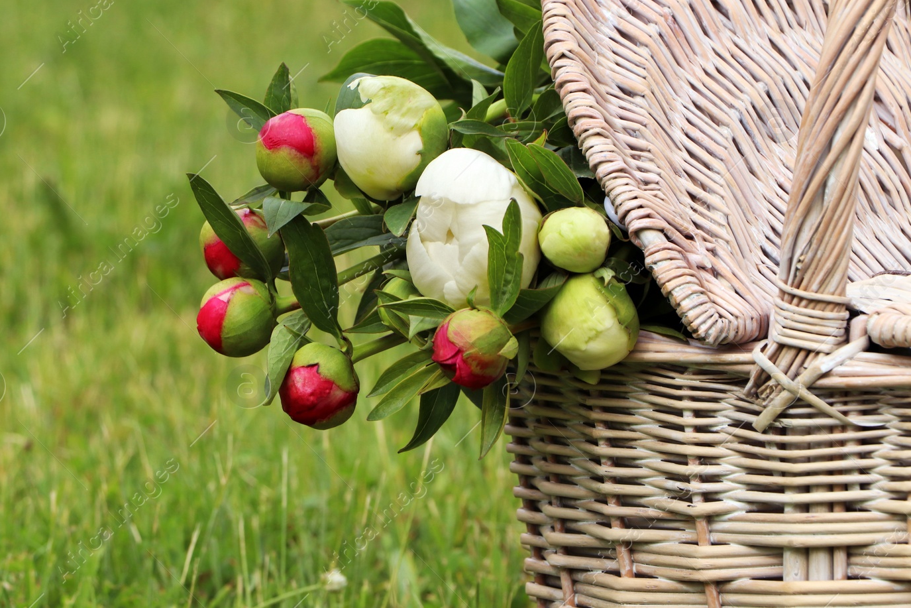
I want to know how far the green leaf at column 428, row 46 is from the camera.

81.1 centimeters.

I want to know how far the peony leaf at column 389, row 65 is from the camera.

82.5 centimeters.

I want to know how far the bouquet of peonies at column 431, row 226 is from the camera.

63.6 centimeters.

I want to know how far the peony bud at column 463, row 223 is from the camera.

63.3 centimeters.

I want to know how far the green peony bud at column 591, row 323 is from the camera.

61.8 centimeters.

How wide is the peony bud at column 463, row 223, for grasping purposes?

6.7 centimeters.

